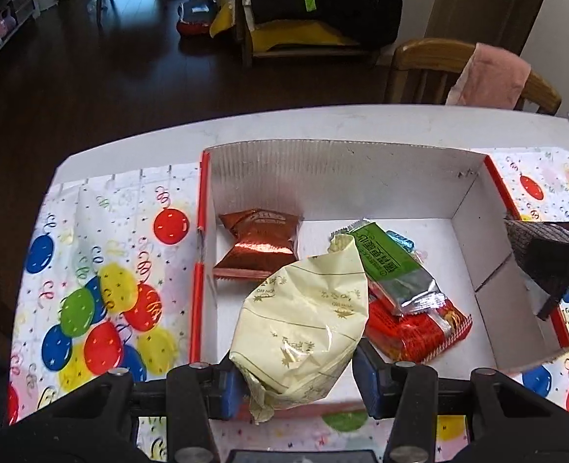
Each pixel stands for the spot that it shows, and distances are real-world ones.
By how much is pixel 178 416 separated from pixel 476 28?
106.02 inches

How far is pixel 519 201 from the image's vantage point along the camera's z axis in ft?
1.47

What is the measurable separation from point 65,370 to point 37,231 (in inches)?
7.43

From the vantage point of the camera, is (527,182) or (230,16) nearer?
(527,182)

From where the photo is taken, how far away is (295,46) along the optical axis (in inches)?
72.75

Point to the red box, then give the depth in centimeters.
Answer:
[203,277], 24.4 centimeters

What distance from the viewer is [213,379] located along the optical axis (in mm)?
105

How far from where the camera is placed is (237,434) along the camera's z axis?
27.1 cm

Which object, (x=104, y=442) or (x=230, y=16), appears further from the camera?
(x=230, y=16)

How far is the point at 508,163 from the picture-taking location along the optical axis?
1.611 ft

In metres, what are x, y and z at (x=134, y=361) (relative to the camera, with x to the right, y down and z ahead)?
(-0.137, 0.115, 0.298)

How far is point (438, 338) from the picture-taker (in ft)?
0.96

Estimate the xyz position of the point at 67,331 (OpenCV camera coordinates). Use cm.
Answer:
(-22.0, 9.5, 31.3)

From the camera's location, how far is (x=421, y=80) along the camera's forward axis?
768 millimetres

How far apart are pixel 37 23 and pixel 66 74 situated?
1793 millimetres

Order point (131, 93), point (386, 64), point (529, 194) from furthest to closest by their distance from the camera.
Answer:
point (386, 64) → point (131, 93) → point (529, 194)

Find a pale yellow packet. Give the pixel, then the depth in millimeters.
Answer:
(306, 326), 132 millimeters

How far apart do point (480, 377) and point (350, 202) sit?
30.7 centimetres

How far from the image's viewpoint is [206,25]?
2123 mm
